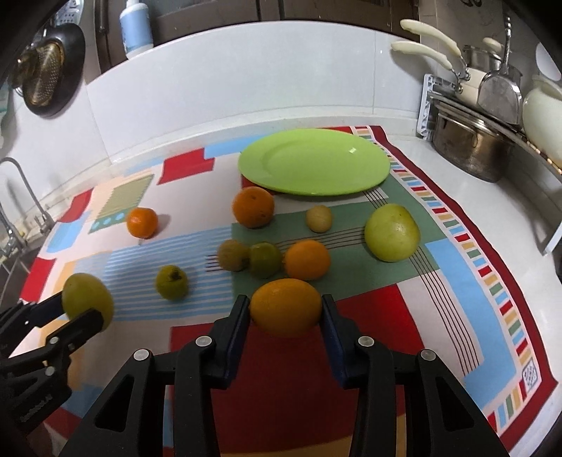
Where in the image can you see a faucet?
(33, 196)

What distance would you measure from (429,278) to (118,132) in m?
0.556

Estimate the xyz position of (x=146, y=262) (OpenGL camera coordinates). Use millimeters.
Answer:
(-147, -22, -198)

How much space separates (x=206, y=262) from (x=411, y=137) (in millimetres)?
502

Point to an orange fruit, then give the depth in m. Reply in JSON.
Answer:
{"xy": [285, 306], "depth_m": 0.102}

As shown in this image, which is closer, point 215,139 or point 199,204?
point 199,204

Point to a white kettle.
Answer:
[540,115]

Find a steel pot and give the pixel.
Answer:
[470,140]

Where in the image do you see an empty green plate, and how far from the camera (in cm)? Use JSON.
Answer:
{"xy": [312, 160], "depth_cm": 30.7}

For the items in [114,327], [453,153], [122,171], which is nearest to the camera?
[114,327]

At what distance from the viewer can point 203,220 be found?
0.772 feet

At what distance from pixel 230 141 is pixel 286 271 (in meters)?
0.310

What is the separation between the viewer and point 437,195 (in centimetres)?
24.2

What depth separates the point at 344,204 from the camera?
236mm

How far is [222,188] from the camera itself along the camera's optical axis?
0.280 m

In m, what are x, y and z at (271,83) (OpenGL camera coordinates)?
(-0.024, 0.291, -0.319)

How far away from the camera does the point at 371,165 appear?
0.897 ft

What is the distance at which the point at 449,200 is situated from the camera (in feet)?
0.770

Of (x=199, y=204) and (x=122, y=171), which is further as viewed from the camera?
(x=122, y=171)

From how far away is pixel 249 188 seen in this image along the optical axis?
208 mm

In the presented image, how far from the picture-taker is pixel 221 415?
10.3 centimetres

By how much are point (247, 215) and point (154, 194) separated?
0.662 ft
